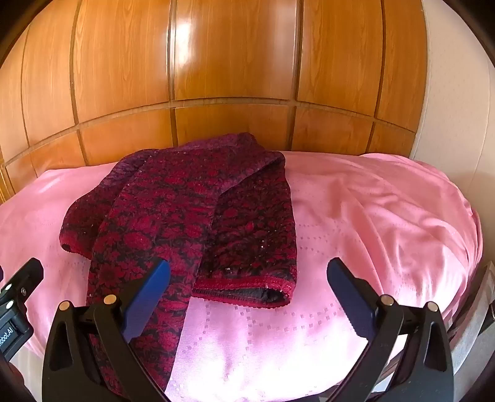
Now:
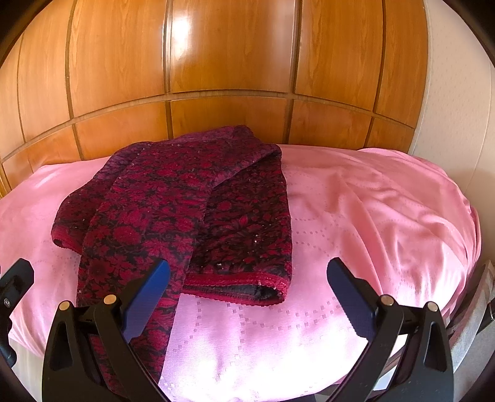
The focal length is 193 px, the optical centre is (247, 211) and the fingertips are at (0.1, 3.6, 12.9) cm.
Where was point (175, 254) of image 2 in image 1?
[185, 259]
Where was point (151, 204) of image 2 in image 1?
[161, 211]
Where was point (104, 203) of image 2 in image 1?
[113, 209]
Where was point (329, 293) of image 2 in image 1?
[332, 295]
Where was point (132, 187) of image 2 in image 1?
[140, 194]
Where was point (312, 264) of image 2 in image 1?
[316, 269]
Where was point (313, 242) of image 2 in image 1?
[317, 247]
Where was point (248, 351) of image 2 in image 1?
[256, 351]
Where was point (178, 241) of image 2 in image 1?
[188, 247]
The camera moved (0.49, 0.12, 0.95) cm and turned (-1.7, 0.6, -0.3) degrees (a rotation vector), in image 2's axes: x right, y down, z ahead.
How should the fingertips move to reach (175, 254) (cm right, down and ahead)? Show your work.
Match in image 1: (185, 259)
Lens distortion: small
Without the rotation = (185, 259) rotated by (1.7, -0.6, 0.3) degrees = (183, 253)
Disparity in x = 183 − 175 = 8 px, too small to triangulate
Depth ≈ 17.2 cm
Right of the camera ≈ -6.9 cm
Down from the camera ≈ 4.1 cm
From the fingertips = (right, down, depth) − fingertips = (-6.9, 4.1, 17.2) − (0.1, 3.6, 12.9) = (-7.0, 0.5, 4.3) cm
If I closed now, would that point be between the fingertips? no
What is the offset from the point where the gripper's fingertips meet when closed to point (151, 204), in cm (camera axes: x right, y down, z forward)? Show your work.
Match in image 1: (161, 211)
Lens distortion: small
Without the rotation = (161, 211) rotated by (1.7, -0.6, 0.3) degrees = (159, 205)
Disparity in x = 159 − 151 = 8 px, too small to triangulate
Depth ≈ 20.6 cm
Right of the camera ≈ -11.3 cm
Down from the camera ≈ -0.8 cm
From the fingertips = (right, down, depth) − fingertips = (-11.3, -0.8, 20.6) − (0.1, 3.6, 12.9) = (-11.4, -4.4, 7.7) cm
If I closed now, would that point be between the fingertips? no
